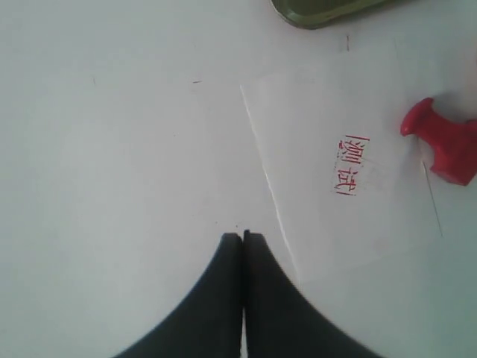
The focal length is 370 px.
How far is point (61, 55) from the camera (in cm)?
23.2
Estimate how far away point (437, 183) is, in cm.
25.2
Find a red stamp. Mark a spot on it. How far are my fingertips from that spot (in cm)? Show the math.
Where the fingertips would meet: at (242, 259), depth ~ 12.0 cm
Red stamp: at (352, 147), depth ~ 24.7 cm
Ahead = object depth - fingertip depth = 24.7 - 12.0 = 12.7 cm
Right of the fingertips ~ 7.5 cm
Down from the fingertips ~ -4.2 cm
Total distance = sqrt(ahead**2 + right**2 + down**2) = sqrt(12.7**2 + 7.5**2 + (-4.2)**2) = 15.3 cm
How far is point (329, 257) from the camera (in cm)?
25.2
